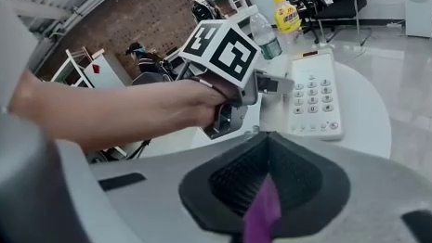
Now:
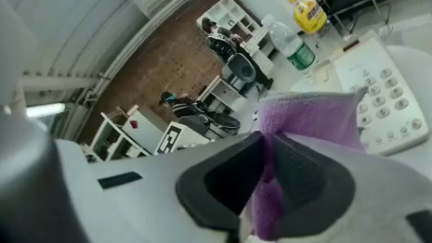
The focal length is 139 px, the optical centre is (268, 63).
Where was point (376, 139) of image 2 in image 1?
[302, 126]
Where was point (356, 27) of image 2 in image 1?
[334, 38]
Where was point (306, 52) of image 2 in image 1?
[274, 46]
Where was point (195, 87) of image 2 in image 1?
[165, 46]
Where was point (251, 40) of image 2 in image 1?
[234, 16]
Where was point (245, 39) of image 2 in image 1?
[229, 13]
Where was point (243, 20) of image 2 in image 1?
out of view
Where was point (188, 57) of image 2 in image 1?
[166, 14]
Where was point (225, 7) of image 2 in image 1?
out of view
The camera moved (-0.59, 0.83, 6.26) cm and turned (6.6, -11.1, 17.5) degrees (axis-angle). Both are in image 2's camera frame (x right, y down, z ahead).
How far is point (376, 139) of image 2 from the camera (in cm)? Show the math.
Match in image 1: (302, 126)
Lens distortion: too large to triangulate
Depth ≈ 15.0 cm
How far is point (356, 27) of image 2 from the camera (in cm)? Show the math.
Match in image 1: (334, 38)
Lens distortion: too large to triangulate
Depth ≈ 162.1 cm
